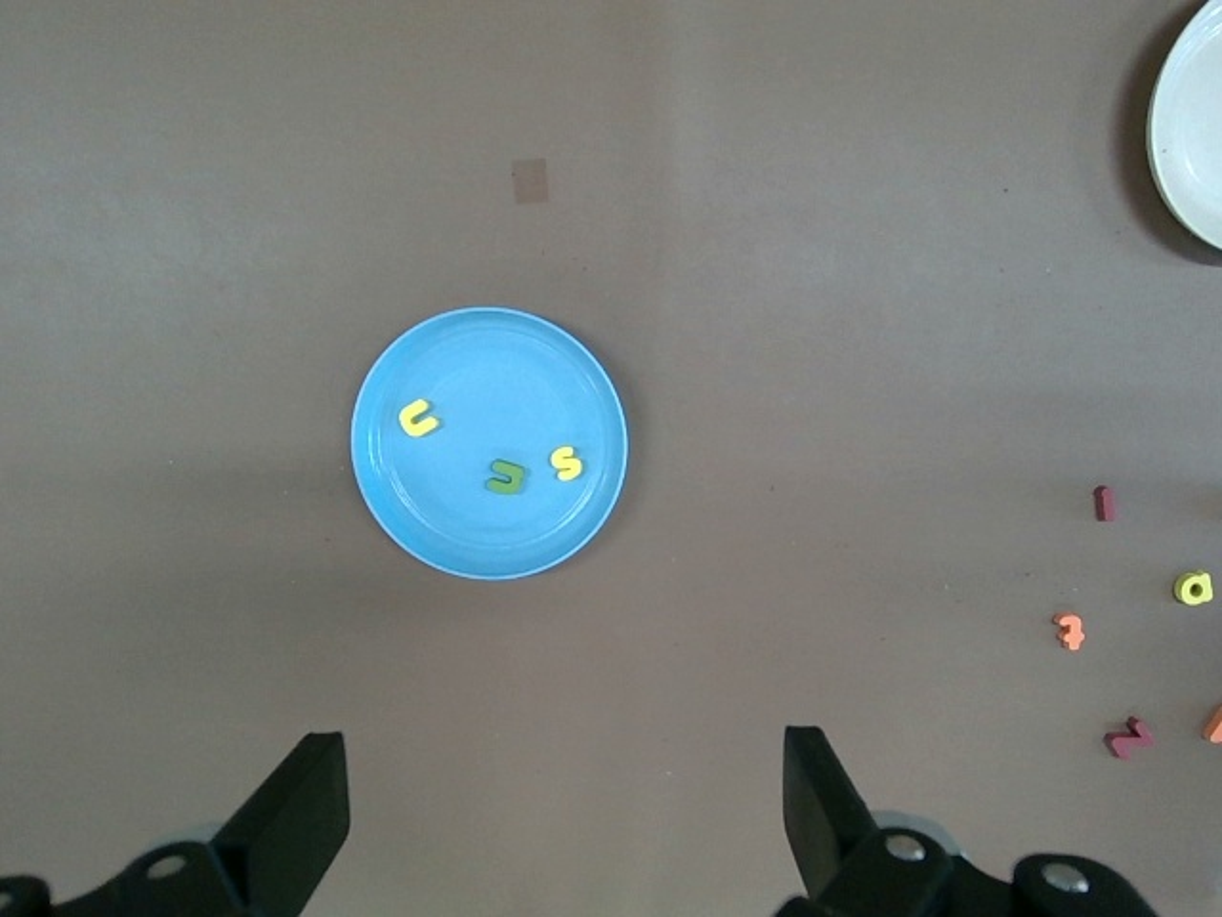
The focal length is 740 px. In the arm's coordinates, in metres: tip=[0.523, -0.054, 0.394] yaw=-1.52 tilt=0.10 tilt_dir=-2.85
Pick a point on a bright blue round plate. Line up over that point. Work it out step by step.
Bright blue round plate: pixel (485, 386)
Where the gripper would land: (591, 455)
Gap right in the picture: about -0.075 m
Gap up in the picture: about 0.052 m
Picture right, in the arm's axes = (cos(yaw), sin(yaw)) = (cos(-1.52), sin(-1.52)) = (0.051, -0.999)
Picture up, in the arm's axes = (-sin(yaw), cos(yaw)) = (0.999, 0.051)
Move = gap right * picture right + gap up * picture up = -0.075 * (0.051, -0.999) + 0.052 * (0.999, 0.051) = (0.048, 0.078) m
Target = tip + move = (0.523, -0.054) + (0.048, 0.078) = (0.571, 0.024) m
Distance to move = sqrt(0.048^2 + 0.078^2) = 0.092 m
Lined up to begin with (within 0.02 m)? 0.092 >= 0.02, so no
